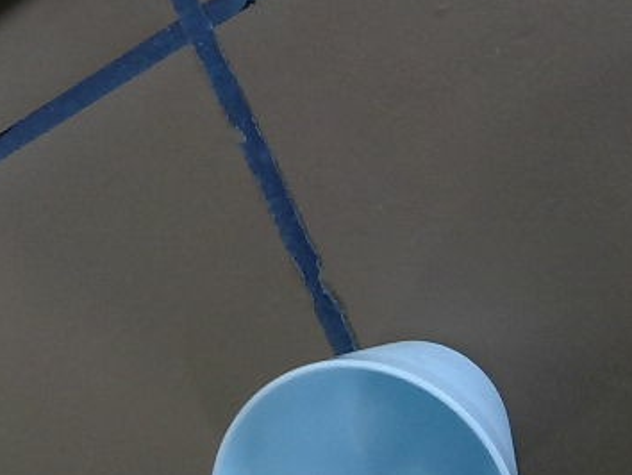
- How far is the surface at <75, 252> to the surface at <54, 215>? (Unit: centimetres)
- 1.7 cm or so.
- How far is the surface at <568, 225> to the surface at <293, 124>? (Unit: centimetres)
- 9.8 cm or so.
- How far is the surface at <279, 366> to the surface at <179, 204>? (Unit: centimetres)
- 6.9 cm or so.
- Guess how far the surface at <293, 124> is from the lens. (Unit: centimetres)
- Close to 28.7 cm.
